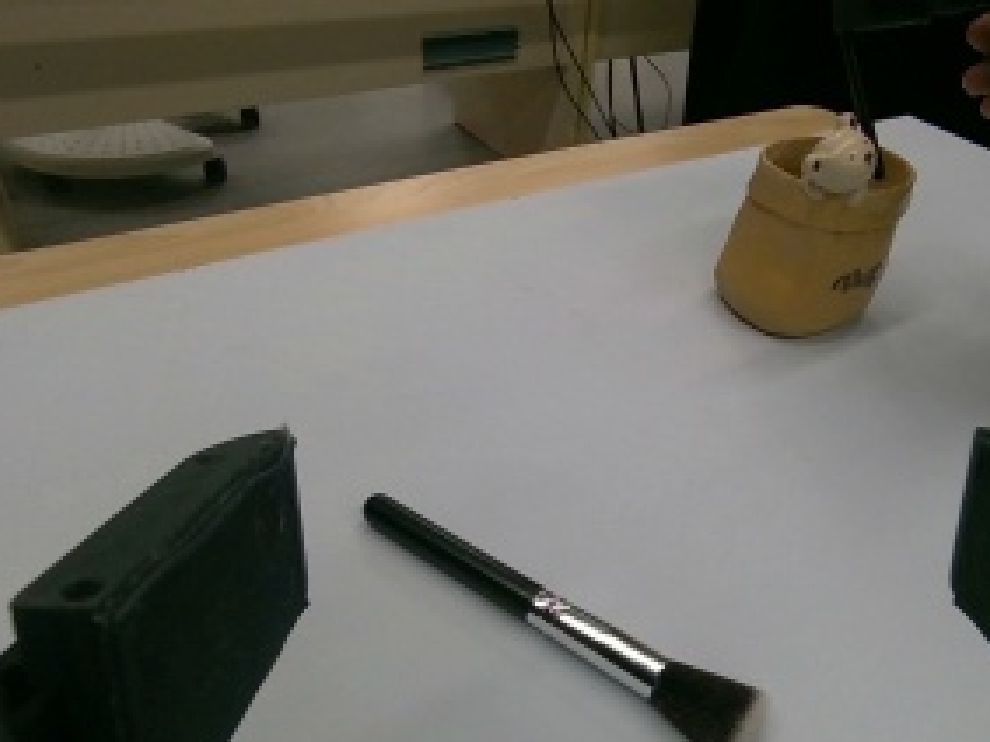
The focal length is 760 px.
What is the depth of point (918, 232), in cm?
48.5
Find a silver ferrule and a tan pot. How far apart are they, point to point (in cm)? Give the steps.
Silver ferrule: pixel (603, 645), depth ~ 23.3 cm
Tan pot: pixel (802, 257), depth ~ 35.5 cm
Offset across the image ~ 17.8 cm
Depth offset = 35.5 - 23.3 = 12.2 cm
Straight-line distance = sqrt(offset across the image**2 + depth offset**2) = sqrt(17.8**2 + 12.2**2) = 21.6 cm
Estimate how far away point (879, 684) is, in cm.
23.9
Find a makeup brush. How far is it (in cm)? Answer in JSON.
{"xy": [704, 705], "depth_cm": 21.7}
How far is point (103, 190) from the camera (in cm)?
174.8
